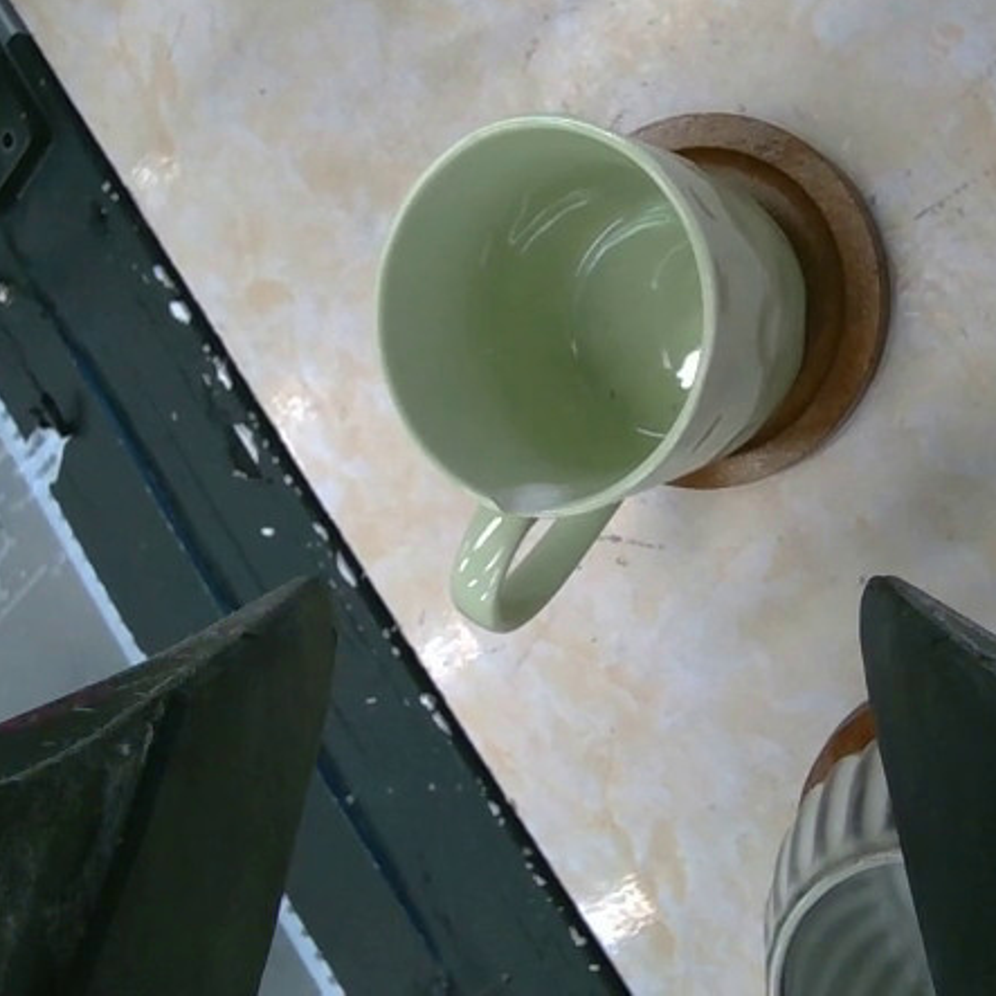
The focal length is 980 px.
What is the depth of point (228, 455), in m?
0.385
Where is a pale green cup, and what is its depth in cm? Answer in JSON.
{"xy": [592, 275], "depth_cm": 29.0}
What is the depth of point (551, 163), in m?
0.226
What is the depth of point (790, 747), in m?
0.304
